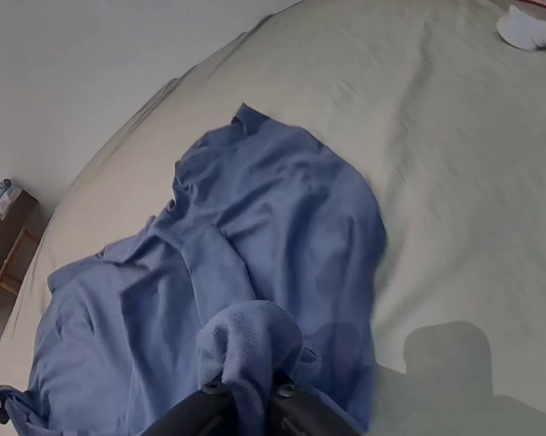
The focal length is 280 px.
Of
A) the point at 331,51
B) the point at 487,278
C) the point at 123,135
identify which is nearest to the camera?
the point at 487,278

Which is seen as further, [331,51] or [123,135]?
[123,135]

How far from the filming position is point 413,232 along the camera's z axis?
18.5cm

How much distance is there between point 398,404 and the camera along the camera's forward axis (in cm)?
12.3

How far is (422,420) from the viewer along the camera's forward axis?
11.1 cm

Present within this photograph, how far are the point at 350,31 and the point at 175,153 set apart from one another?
0.429 metres

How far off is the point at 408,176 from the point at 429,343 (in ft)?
0.436

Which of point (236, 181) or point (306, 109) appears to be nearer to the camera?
point (236, 181)

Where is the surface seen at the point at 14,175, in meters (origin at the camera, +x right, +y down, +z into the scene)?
(-1.615, -0.340, 1.280)

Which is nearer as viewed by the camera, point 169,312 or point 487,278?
point 487,278

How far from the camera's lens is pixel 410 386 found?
0.126m

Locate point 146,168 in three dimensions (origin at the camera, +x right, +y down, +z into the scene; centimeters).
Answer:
(-28.4, -12.0, 59.6)

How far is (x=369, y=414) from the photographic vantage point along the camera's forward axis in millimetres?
127

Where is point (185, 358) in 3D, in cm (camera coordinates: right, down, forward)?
(-7.2, 11.6, 20.6)

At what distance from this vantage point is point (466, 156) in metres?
0.195

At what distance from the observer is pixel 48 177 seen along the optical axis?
1374mm

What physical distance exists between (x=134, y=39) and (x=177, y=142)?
36.43 inches

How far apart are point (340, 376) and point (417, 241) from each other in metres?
0.103

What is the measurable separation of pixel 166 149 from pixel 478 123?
1.878ft

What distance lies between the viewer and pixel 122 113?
126.9 centimetres

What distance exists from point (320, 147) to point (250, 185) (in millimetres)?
84

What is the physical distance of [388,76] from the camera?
316 mm

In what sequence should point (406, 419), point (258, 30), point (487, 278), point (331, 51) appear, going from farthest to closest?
point (258, 30)
point (331, 51)
point (487, 278)
point (406, 419)
